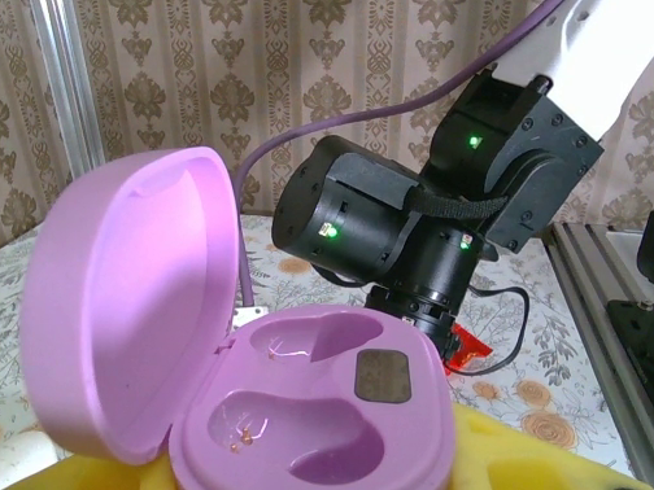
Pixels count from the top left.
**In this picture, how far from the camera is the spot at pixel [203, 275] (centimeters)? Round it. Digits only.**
10

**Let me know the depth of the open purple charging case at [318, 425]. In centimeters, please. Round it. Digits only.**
7

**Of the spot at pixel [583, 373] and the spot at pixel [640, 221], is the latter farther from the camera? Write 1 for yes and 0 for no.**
1

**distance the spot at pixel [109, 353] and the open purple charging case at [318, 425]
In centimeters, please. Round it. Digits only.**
3

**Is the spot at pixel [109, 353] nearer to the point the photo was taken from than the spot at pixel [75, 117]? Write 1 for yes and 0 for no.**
1

